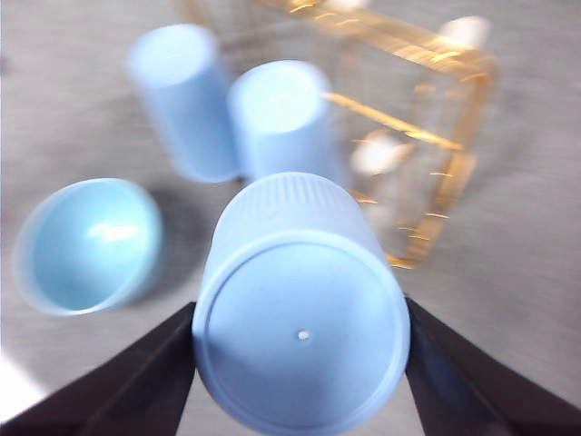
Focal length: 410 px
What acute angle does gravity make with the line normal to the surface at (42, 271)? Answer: Approximately 66 degrees.
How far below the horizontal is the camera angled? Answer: Approximately 65 degrees.
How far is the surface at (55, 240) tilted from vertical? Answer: Approximately 23 degrees.
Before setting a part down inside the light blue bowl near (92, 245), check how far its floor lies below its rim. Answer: Approximately 50 millimetres.
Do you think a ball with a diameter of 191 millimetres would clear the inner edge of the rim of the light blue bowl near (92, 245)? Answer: Nope.
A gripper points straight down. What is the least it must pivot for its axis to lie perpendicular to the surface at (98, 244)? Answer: Approximately 24 degrees.
